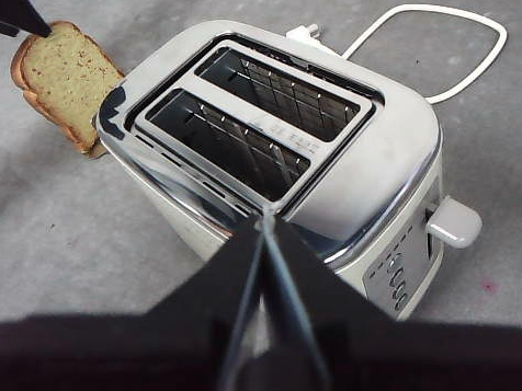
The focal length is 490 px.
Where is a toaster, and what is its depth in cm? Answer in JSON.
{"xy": [275, 140], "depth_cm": 32.2}
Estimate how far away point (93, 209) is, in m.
0.571
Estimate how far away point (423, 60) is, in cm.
59.0
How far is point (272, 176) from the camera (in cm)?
37.9
